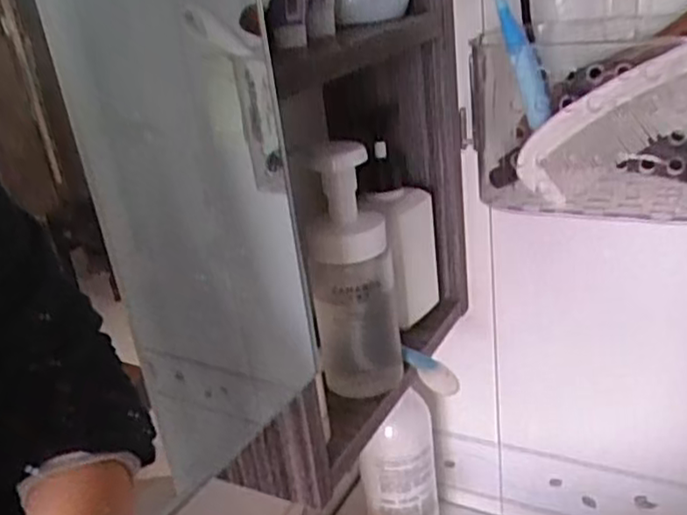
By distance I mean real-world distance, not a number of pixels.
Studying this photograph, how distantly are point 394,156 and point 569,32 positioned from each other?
0.15 metres

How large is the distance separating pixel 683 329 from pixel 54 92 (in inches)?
25.78

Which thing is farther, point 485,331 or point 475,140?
point 485,331

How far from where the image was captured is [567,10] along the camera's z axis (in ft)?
1.77

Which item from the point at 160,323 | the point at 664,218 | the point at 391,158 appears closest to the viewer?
the point at 664,218

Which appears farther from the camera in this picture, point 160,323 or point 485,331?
point 160,323

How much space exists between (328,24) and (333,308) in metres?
0.17

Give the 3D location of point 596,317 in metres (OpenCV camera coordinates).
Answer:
(0.186, 0.044, 0.515)

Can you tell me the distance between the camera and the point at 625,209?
0.41 m

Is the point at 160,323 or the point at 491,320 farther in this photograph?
the point at 160,323

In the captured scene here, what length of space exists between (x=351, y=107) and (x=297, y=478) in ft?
0.83

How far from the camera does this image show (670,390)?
21.25 inches

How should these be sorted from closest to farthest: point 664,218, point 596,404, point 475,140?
point 664,218
point 475,140
point 596,404

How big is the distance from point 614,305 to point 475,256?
0.387 feet

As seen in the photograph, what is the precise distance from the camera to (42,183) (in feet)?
2.78

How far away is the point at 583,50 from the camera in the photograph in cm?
39.8

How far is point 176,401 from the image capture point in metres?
0.94

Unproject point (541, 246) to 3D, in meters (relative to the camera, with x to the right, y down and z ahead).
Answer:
(0.133, -0.007, 0.470)

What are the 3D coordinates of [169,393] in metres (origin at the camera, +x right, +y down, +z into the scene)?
(-0.234, 0.184, 0.944)

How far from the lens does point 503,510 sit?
700 millimetres

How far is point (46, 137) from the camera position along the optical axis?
80.3cm

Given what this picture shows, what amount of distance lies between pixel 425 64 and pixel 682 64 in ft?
0.61

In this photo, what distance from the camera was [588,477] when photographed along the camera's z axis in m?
0.63
